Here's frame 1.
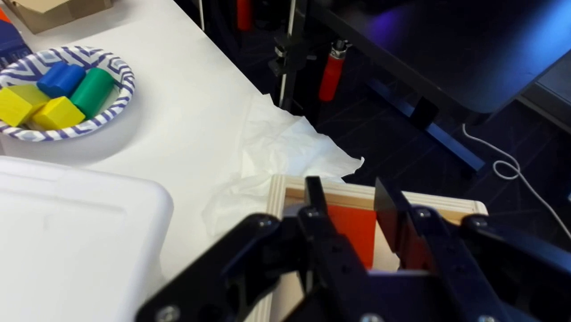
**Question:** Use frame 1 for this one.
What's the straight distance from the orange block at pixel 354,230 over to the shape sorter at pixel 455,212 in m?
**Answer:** 0.08 meters

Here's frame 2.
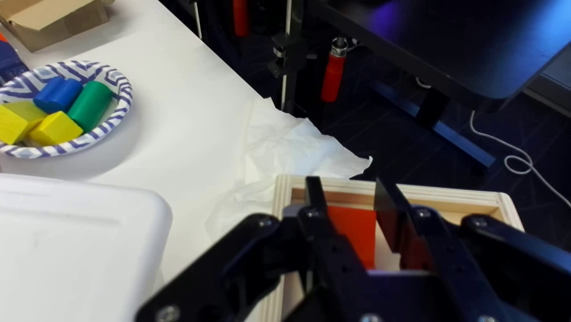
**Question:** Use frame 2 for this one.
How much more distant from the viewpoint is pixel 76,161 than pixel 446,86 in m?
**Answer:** 0.10 meters

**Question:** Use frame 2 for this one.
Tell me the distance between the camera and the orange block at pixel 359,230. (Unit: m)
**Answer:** 0.16 meters

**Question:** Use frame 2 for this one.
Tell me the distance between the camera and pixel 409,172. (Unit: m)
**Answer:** 1.33 meters

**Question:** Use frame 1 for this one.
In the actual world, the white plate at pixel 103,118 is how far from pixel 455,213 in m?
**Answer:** 0.34 meters

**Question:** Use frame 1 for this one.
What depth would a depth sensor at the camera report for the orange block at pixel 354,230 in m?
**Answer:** 0.16 meters

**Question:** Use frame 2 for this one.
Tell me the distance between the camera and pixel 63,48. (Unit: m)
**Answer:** 0.48 meters

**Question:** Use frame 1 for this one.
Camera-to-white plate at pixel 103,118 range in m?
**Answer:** 0.35 meters

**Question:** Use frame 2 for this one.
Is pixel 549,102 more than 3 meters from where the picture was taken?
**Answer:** No

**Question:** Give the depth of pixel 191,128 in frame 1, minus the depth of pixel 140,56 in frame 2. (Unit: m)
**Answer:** -0.08 meters

